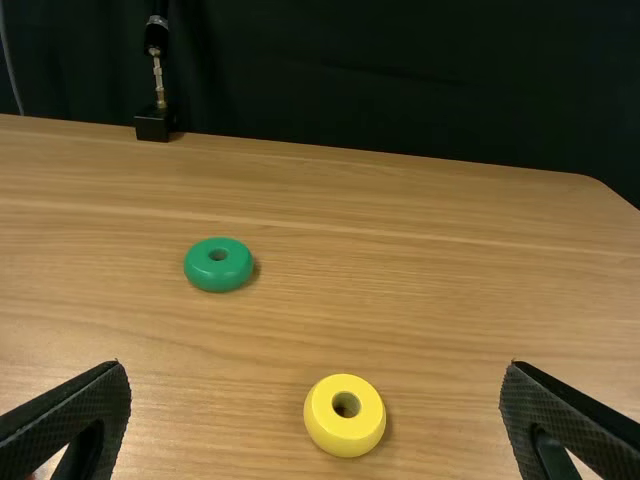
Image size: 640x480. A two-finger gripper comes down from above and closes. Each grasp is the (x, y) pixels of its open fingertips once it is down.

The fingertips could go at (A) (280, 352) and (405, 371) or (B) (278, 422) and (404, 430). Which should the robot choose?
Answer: B

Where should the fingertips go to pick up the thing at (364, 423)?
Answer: [[287, 403], [399, 441]]

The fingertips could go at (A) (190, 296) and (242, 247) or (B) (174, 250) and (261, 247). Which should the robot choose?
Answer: A

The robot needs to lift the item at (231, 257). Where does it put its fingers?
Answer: [[172, 273], [265, 267]]

